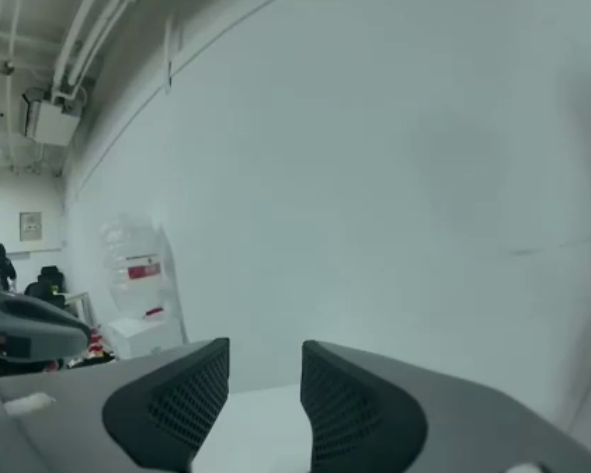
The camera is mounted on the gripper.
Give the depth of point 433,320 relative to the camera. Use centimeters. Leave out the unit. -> 45.1
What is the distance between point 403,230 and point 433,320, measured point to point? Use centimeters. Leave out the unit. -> 22.8
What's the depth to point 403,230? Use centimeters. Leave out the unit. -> 48.1
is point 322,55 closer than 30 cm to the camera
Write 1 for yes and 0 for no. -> 0
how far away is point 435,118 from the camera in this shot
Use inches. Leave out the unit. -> 16.8
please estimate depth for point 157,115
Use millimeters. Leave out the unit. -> 941
